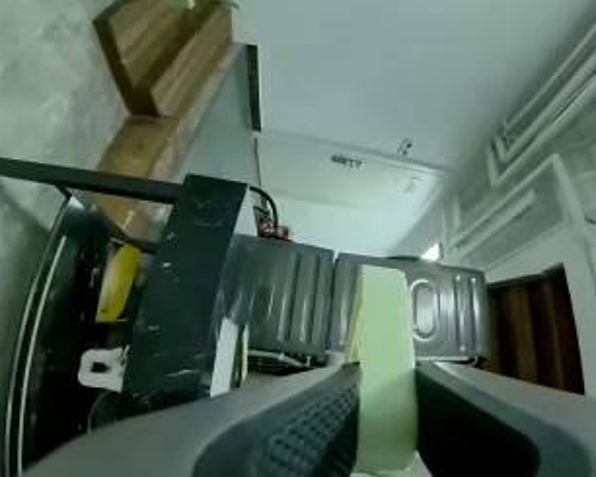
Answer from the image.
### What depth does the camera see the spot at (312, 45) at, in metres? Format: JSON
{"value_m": 2.045}

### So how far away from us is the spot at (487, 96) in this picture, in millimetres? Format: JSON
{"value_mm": 1978}

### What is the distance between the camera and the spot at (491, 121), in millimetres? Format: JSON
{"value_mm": 2197}

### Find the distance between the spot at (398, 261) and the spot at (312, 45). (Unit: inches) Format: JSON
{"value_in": 69.6}

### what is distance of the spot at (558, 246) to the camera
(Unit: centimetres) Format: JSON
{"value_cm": 156.0}

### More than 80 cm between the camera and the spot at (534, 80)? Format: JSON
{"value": true}

